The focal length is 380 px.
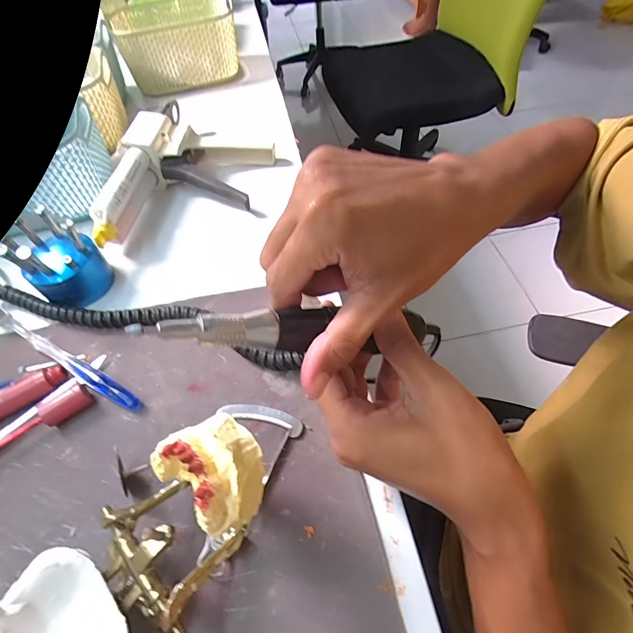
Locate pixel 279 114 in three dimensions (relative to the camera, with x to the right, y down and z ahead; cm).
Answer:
(-5.1, -27.4, 51.2)

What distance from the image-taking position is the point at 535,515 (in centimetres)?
18.2

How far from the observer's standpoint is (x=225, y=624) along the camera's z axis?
19.9 cm

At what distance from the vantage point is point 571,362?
1.549 ft

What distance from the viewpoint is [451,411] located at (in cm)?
18.4

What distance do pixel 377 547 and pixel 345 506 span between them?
0.03 metres

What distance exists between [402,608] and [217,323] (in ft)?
0.59

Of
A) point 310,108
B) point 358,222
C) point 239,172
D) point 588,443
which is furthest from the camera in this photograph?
point 310,108

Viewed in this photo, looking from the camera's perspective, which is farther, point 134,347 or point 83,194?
point 83,194

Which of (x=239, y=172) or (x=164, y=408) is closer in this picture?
(x=164, y=408)

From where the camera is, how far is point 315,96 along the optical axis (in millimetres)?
2202

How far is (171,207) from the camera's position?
40.6cm

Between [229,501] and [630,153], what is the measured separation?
13.38 inches

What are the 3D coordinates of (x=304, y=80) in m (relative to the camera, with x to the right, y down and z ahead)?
(-0.068, -1.337, 2.133)

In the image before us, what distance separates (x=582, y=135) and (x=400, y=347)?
9.69 inches

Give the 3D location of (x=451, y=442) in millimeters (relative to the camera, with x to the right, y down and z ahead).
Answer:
(65, 61, 182)

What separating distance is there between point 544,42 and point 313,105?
1.25 metres

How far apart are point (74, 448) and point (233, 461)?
15.4 centimetres

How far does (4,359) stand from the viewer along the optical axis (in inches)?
11.90

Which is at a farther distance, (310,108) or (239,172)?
(310,108)

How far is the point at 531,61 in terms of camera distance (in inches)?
77.75

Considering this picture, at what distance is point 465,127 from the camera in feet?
5.01

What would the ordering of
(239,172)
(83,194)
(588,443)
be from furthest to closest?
(239,172), (83,194), (588,443)
